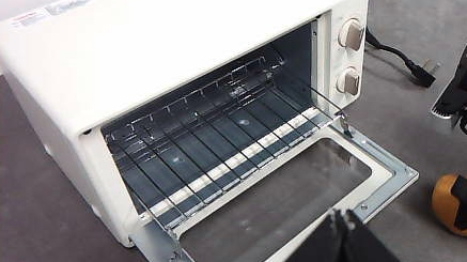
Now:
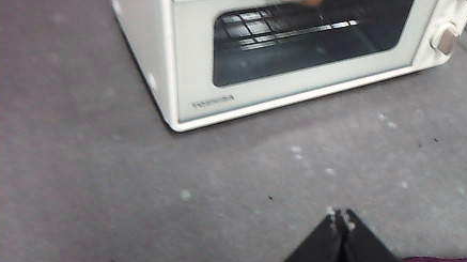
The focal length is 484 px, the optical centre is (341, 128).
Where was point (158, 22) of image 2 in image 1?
[81, 169]
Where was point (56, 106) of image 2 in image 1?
[18, 256]
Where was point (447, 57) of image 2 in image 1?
[356, 95]
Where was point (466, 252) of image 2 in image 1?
out of view
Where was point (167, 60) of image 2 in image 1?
[100, 196]
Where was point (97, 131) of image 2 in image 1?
out of view
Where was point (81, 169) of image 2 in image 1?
out of view
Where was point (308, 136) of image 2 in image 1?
[252, 207]
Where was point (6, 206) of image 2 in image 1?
out of view
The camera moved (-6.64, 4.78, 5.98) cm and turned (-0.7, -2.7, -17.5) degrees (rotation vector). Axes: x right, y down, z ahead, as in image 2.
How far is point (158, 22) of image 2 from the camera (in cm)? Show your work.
Same point in image 1: (81, 169)
Lens distortion: small
Corrected for the turn = (81, 169) rotated by (0.7, 2.7, 17.5) degrees = (110, 87)
Shift in y = 87 - 22 = 65 px
Pixels from centre = 87 - 128 = -41 px
Depth = (focal length * move down - pixels from centre * move ahead) / shift = (484 * 4.78 - (-41) * 5.98) / 65 = (2313.52 - (-245.18)) / 65 = 2558.7 / 65 = 39.4 cm
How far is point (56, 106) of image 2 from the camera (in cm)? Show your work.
Same point in image 1: (18, 256)
Lens distortion: small
Corrected for the turn = (18, 256) rotated by (0.7, 2.7, 17.5) degrees = (29, 150)
Shift in y = 150 - 106 = 44 px
Pixels from centre = 150 - 128 = 22 px
Depth = (focal length * move down - pixels from centre * move ahead) / shift = (484 * 4.78 - 22 * 5.98) / 44 = (2313.52 - 131.56) / 44 = 2181.96 / 44 = 49.6 cm
